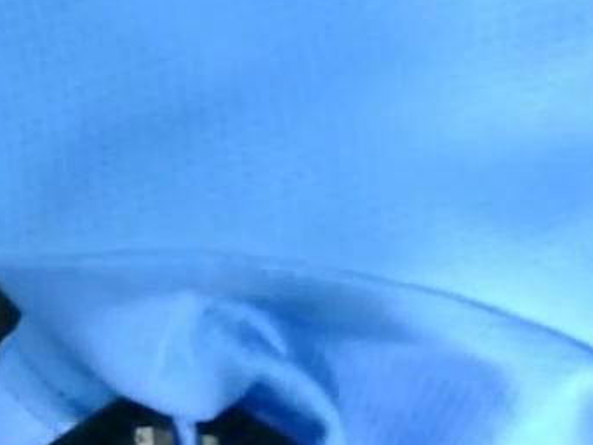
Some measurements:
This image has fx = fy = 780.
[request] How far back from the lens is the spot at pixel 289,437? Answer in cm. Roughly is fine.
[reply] about 12 cm
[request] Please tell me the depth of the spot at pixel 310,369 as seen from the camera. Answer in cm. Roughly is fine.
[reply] about 12 cm
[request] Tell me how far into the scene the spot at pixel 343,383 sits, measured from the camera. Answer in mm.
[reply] about 120 mm
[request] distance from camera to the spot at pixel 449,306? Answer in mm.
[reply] about 112 mm
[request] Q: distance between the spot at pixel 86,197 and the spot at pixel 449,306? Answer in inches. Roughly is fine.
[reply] about 2 in
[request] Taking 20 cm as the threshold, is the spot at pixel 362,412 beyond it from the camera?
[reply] no
